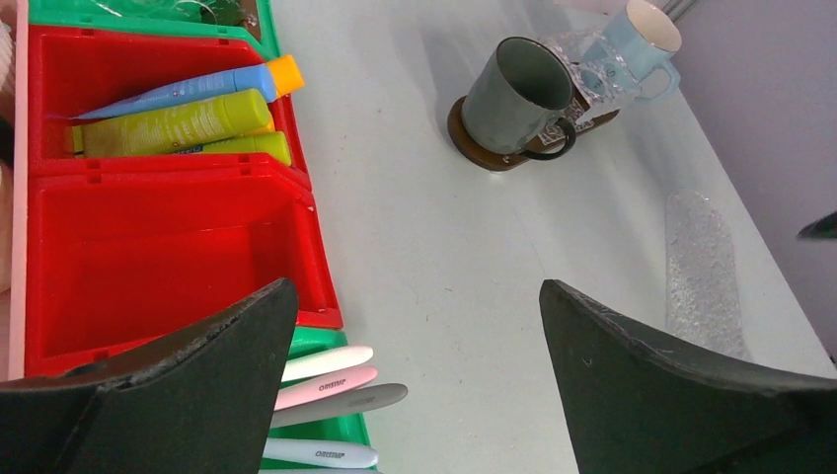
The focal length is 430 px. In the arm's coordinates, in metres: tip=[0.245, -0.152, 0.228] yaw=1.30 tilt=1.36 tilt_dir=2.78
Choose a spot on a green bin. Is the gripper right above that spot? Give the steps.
Green bin: pixel (316, 342)
Spot straight below the gripper: (331, 372)
Offset right in the picture ≈ -0.014 m
Offset up in the picture ≈ 0.017 m
Picture right, in the arm's axes = (cos(yaw), sin(yaw)) = (cos(1.30), sin(1.30)) = (0.267, 0.964)
Picture up, in the arm's axes = (-sin(yaw), cos(yaw)) = (-0.964, 0.267)
Move = offset right · picture right + offset up · picture up = -0.014 · (0.267, 0.964) + 0.017 · (-0.964, 0.267) = (-0.020, -0.009) m
Goal = tip + move = (0.245, -0.152) + (-0.020, -0.009) = (0.225, -0.161) m
Length of the move = √((-0.020)² + (-0.009)²) = 0.022 m
Lined up (within 0.02 m)? 0.022 ≥ 0.02, so no
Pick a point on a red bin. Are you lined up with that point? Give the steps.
Red bin: pixel (178, 170)
Spot straight below the gripper: (331, 372)
Offset right in the picture ≈ -0.119 m
Offset up in the picture ≈ 0.118 m
Picture right, in the arm's axes = (cos(yaw), sin(yaw)) = (cos(1.30), sin(1.30)) = (0.267, 0.964)
Picture up, in the arm's axes = (-sin(yaw), cos(yaw)) = (-0.964, 0.267)
Move = offset right · picture right + offset up · picture up = -0.119 · (0.267, 0.964) + 0.118 · (-0.964, 0.267) = (-0.146, -0.083) m
Goal = tip + move = (0.245, -0.152) + (-0.146, -0.083) = (0.099, -0.235) m
Length of the move = √((-0.146)² + (-0.083)²) = 0.168 m
Lined up (within 0.02 m)? 0.168 ≥ 0.02, so no
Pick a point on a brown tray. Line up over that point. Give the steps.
Brown tray: pixel (485, 161)
Spot straight below the gripper: (331, 372)
Offset right in the picture ≈ 0.149 m
Offset up in the picture ≈ 0.231 m
Picture right, in the arm's axes = (cos(yaw), sin(yaw)) = (cos(1.30), sin(1.30)) = (0.267, 0.964)
Picture up, in the arm's axes = (-sin(yaw), cos(yaw)) = (-0.964, 0.267)
Move = offset right · picture right + offset up · picture up = 0.149 · (0.267, 0.964) + 0.231 · (-0.964, 0.267) = (-0.183, 0.205) m
Goal = tip + move = (0.245, -0.152) + (-0.183, 0.205) = (0.062, 0.053) m
Length of the move = √((-0.183)² + 0.205²) = 0.275 m
Already lined up (within 0.02 m)? 0.275 ≥ 0.02, so no
